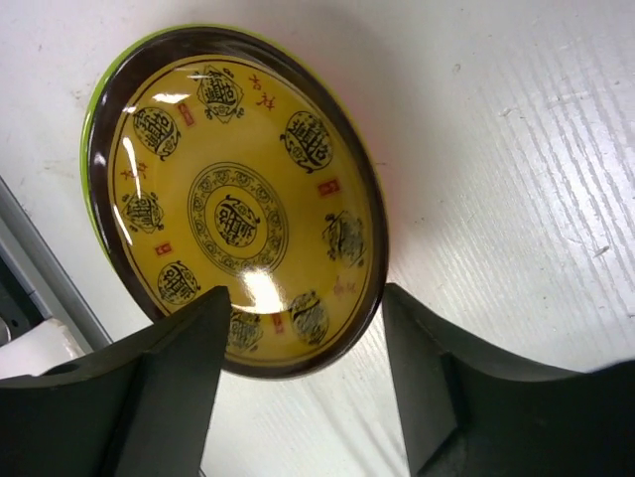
[request] Approach-axis distance from fingertips to the amber-yellow patterned round plate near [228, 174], please. Round it. Spell it out.
[reply] two inches
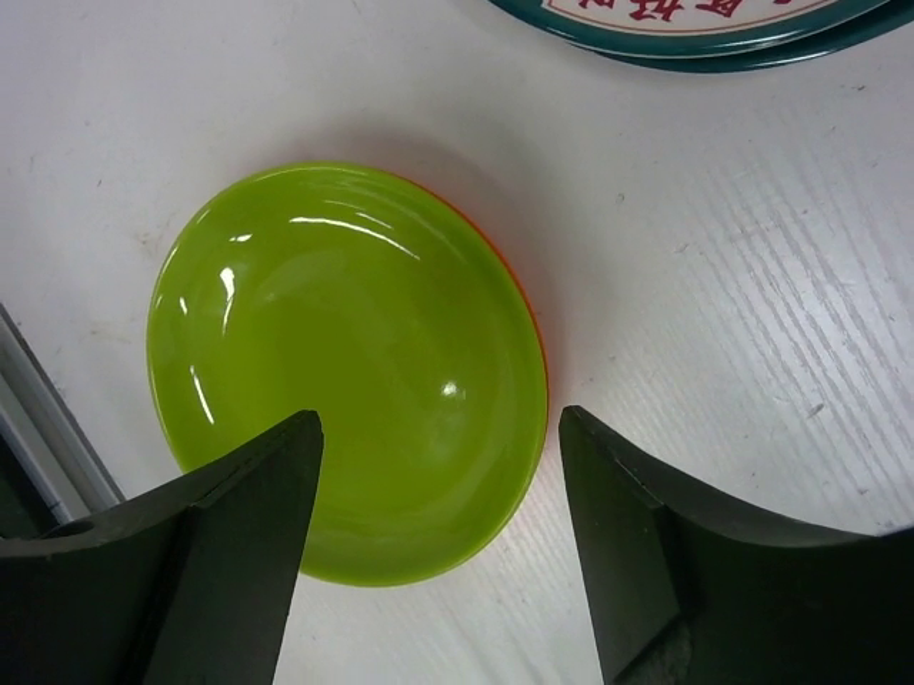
[request] Approach-axis distance from fingertips to the teal-rimmed plate near [674, 29], please. Round it. Spell it out.
[reply] three inches
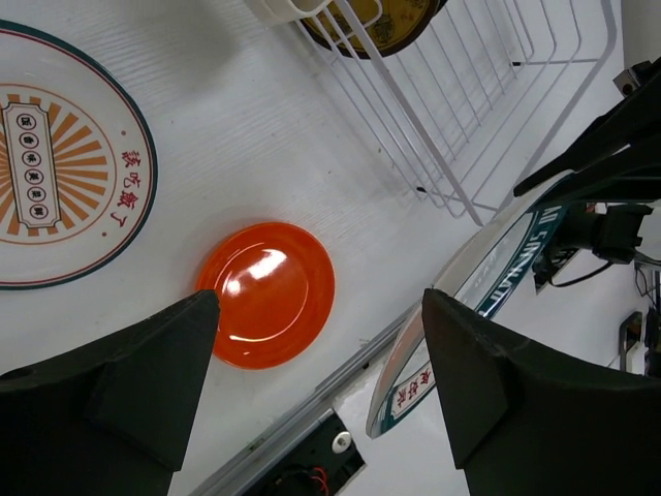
[request] Approach-axis distance from fingertips to the orange plate near [270, 273], please. Round it. Spell it out.
[reply] six inches
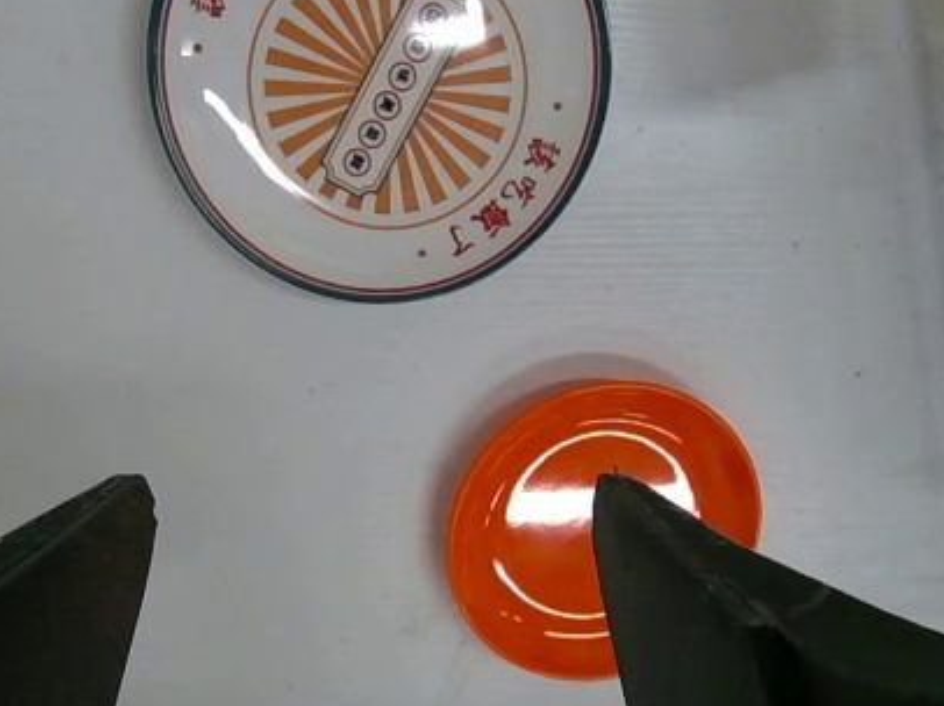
[request] Approach-axis distance from fingertips to the orange plate near [521, 567], please. Round it. Spell it out.
[reply] five inches
